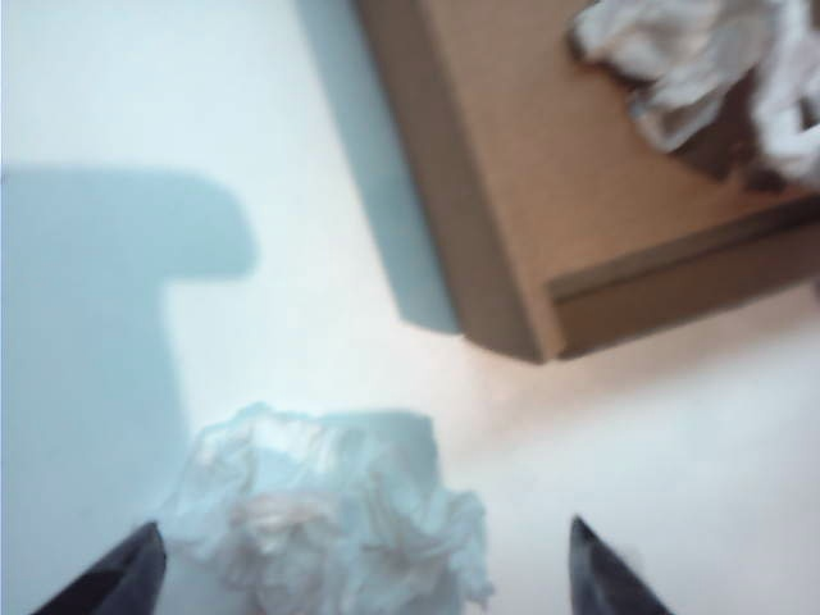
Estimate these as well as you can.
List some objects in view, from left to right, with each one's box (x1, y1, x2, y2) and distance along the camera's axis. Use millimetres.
crumpled white tissue: [159, 406, 492, 615]; 157 mm
brown cardboard box: [359, 0, 820, 361]; 166 mm
crumpled white tissue: [571, 0, 820, 188]; 145 mm

